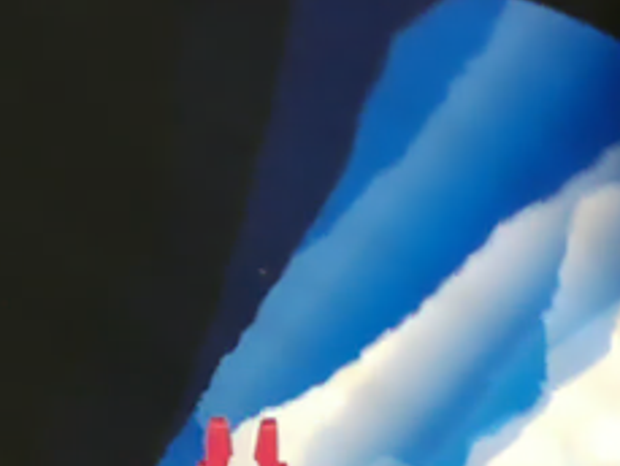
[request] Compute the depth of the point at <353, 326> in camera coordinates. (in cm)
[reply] The point at <353, 326> sits about 38.3 centimetres away.
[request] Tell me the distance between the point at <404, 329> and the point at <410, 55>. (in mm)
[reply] The distance is about 84 millimetres.
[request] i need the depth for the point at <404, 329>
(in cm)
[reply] Around 38.3 centimetres.
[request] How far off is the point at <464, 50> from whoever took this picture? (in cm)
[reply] It's about 37.8 centimetres away.
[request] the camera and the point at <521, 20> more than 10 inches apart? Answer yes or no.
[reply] yes
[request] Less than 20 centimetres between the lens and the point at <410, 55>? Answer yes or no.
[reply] no
